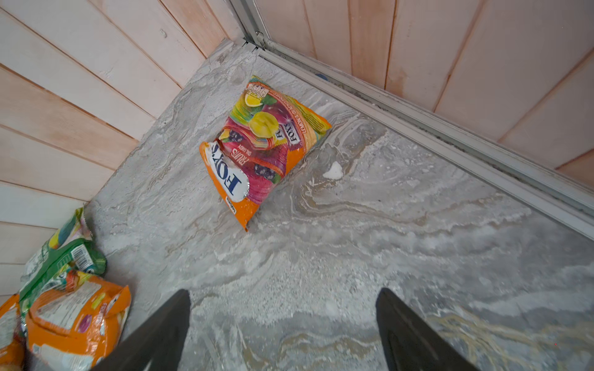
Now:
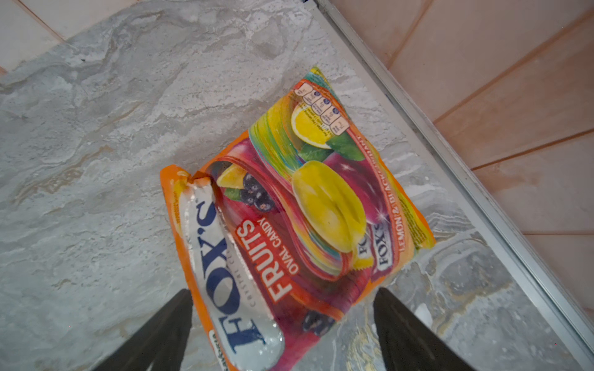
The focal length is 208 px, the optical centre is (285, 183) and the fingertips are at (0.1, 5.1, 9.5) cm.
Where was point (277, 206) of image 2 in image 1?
[243, 136]
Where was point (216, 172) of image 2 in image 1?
[218, 136]
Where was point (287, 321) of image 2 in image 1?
[248, 171]
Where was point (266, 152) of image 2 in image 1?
[237, 118]
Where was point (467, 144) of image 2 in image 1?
[371, 75]
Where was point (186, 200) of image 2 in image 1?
[208, 150]
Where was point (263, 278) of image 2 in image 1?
[237, 161]
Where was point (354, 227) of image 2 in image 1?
[272, 127]
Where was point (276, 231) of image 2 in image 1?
[244, 146]
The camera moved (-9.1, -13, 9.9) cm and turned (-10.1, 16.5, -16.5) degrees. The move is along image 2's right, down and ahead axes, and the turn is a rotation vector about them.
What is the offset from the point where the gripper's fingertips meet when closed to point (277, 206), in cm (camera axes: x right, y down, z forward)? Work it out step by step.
In image 1: (243, 136)
Lens distortion: small
Corrected for the turn = (243, 136) rotated by (10.1, -16.5, 16.5) degrees = (195, 67)
Disparity in y = 67 − 206 = -139 px
Pixels from centre = 67 − 183 = -116 px
Depth = (focal length × move down − pixels from centre × move ahead) ÷ disparity = (208 × (-13) − (-116) × 9.9) ÷ (-139) = (-2704 − (-1148.4)) ÷ (-139) = -1555.6 ÷ (-139) = 11.2 cm
Right of the camera = (x − centre x) × depth ÷ focal length = (277 − 285) × 11.2 ÷ 208 = -0.4 cm
Down from the camera = (y − centre y) × depth ÷ focal length = (206 − 183) × 11.2 ÷ 208 = 1.2 cm
From the fingertips = (right, down, depth) − fingertips = (-0.4, 1.2, 11.2) − (0.1, 5.1, 9.5) = (-0.5, -3.9, 1.7) cm
Would the fingertips close on that exact spot? no
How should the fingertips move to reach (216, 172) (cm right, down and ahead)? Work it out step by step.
In image 1: (218, 136)
Lens distortion: small
Corrected for the turn = (218, 136) rotated by (10.1, -16.5, 16.5) degrees = (163, 54)
Disparity in y = 54 − 172 = -118 px
Pixels from centre = 54 − 183 = -129 px
Depth = (focal length × move down − pixels from centre × move ahead) ÷ disparity = (208 × (-13) − (-129) × 9.9) ÷ (-118) = (-2704 − (-1277.1)) ÷ (-118) = -1426.9 ÷ (-118) = 12.1 cm
Right of the camera = (x − centre x) × depth ÷ focal length = (216 − 285) × 12.1 ÷ 208 = -4.0 cm
Down from the camera = (y − centre y) × depth ÷ focal length = (172 − 183) × 12.1 ÷ 208 = -0.6 cm
From the fingertips = (right, down, depth) − fingertips = (-4.0, -0.6, 12.1) − (0.1, 5.1, 9.5) = (-4.1, -5.7, 2.6) cm
Would the fingertips close on that exact spot? no
